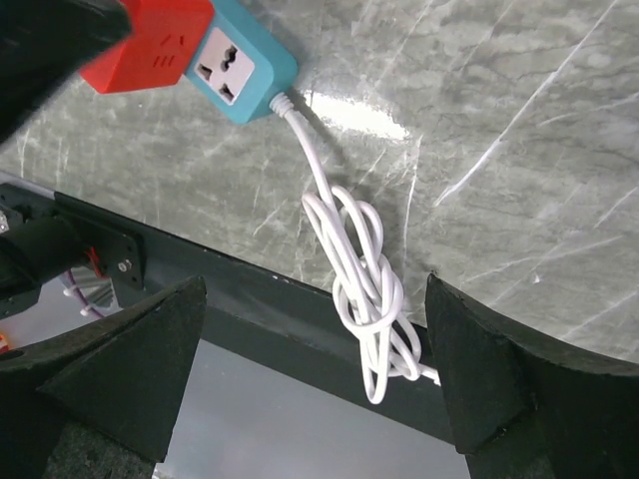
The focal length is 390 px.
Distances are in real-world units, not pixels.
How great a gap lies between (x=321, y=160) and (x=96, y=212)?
0.264 meters

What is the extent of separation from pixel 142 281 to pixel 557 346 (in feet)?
1.361

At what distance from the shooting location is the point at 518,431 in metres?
0.074

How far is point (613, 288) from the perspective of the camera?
0.243m

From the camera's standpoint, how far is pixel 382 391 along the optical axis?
0.284 metres

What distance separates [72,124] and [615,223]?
43.4 cm

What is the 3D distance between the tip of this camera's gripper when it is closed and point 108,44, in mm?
126

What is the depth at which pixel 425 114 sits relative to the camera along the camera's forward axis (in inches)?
9.36

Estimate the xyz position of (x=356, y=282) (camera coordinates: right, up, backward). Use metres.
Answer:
(0.020, -0.030, -0.264)

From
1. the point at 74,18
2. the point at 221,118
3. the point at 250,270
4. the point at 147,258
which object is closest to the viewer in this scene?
the point at 74,18

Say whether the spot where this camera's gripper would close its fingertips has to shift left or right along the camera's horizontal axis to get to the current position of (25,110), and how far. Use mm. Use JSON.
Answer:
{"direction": "left", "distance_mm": 103}

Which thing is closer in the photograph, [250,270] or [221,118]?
[221,118]

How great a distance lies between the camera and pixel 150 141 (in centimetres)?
33.0

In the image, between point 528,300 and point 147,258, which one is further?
point 147,258

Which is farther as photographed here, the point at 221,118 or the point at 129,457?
the point at 221,118

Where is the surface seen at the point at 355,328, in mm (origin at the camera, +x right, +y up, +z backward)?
(20, -63, -271)

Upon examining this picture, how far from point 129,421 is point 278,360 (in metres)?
0.312

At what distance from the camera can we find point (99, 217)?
400 millimetres

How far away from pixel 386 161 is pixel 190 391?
400 mm

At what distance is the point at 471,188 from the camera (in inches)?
9.76

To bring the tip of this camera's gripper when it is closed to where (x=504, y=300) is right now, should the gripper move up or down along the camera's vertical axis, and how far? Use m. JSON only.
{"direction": "down", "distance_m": 0.026}

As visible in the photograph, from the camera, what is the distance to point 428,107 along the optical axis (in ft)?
0.772

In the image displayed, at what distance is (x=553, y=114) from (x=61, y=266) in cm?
44.6

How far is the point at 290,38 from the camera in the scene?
24.7 cm

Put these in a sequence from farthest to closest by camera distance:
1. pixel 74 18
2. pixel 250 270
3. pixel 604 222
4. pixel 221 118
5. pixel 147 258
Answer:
pixel 147 258
pixel 250 270
pixel 221 118
pixel 604 222
pixel 74 18

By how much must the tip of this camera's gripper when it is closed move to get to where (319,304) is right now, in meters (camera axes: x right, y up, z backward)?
(-0.002, -0.040, -0.193)

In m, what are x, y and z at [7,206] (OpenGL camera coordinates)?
(-0.363, 0.036, -0.441)
